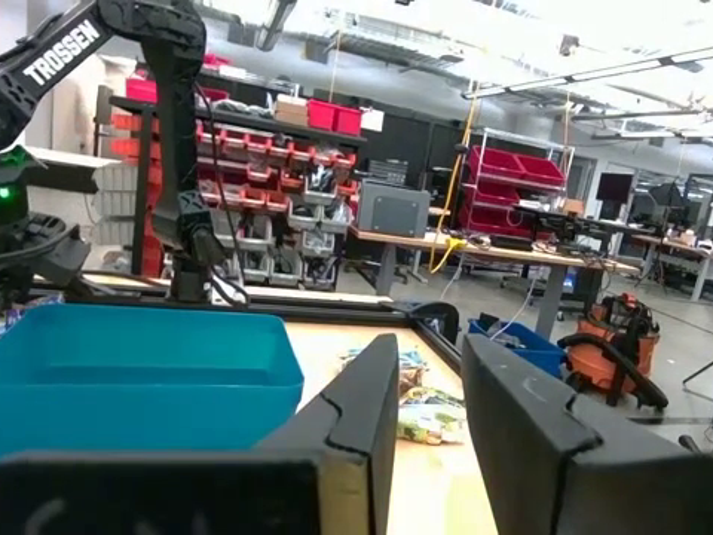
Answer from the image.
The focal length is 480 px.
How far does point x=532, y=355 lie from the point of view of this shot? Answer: 2796 mm
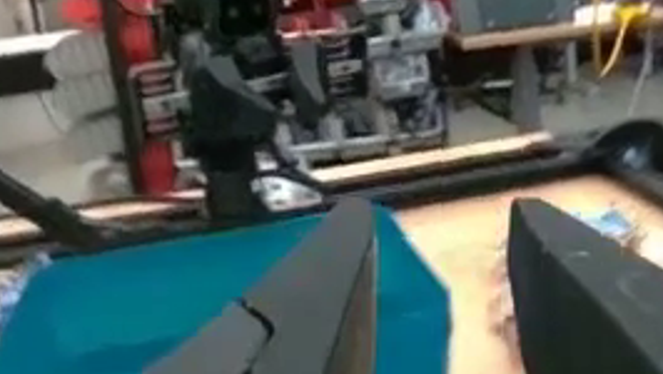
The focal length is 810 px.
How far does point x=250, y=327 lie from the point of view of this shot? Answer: 70 mm
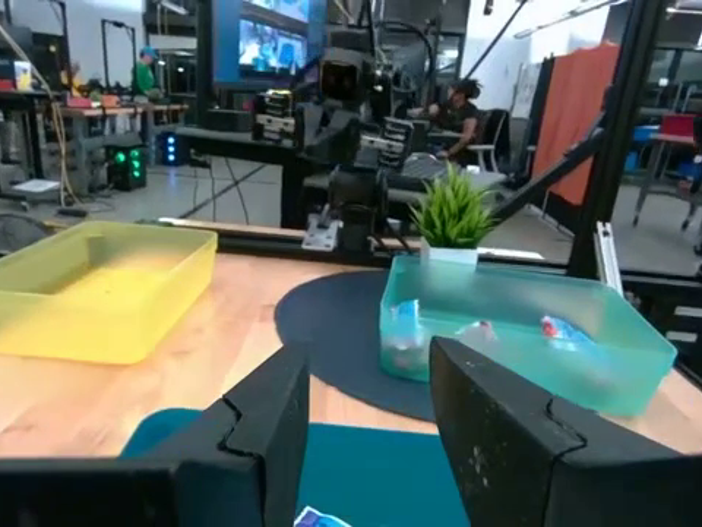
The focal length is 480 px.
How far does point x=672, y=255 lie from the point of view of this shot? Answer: 3565 mm
